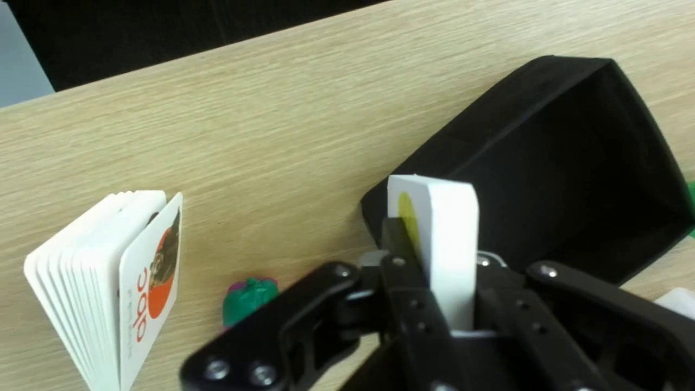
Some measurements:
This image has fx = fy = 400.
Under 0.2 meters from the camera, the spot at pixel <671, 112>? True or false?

False

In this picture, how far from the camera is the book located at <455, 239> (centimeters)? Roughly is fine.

Maybe 12 centimeters.

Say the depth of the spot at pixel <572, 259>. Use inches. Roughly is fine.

I'd say 12 inches.

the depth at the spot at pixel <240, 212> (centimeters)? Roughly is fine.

29 centimeters, roughly.

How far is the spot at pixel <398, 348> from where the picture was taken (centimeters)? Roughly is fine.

It's about 9 centimeters away.

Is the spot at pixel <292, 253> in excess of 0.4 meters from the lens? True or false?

False

